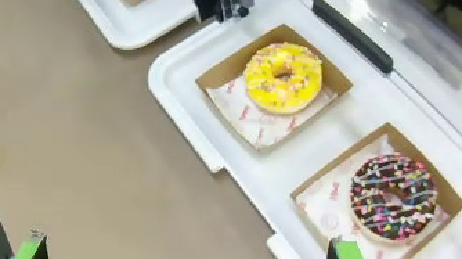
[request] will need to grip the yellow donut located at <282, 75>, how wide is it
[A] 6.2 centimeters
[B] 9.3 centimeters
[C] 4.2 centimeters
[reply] B
